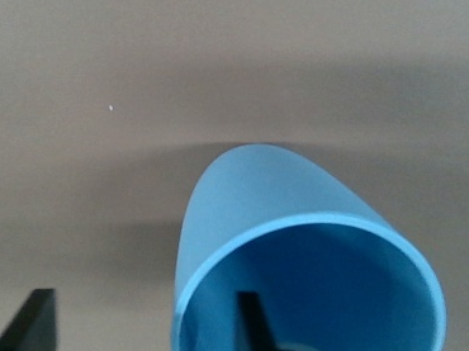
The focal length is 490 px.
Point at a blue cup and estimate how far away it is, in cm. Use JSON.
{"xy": [350, 294], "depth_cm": 18.7}
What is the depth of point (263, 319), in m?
0.135
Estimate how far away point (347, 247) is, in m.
0.201
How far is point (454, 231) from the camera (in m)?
0.246
